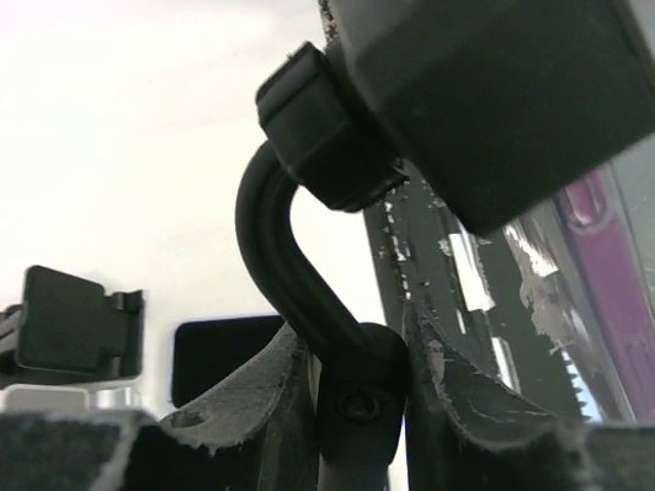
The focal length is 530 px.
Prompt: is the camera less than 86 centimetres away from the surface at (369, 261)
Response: yes

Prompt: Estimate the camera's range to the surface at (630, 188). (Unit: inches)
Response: roughly 18.0 inches

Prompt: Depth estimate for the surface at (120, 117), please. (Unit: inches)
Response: roughly 20.8 inches

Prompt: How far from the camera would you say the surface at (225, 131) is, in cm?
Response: roughly 51.5 centimetres

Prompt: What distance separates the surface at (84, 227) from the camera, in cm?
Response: roughly 48.9 centimetres

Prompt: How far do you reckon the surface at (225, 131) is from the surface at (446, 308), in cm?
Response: roughly 26.4 centimetres

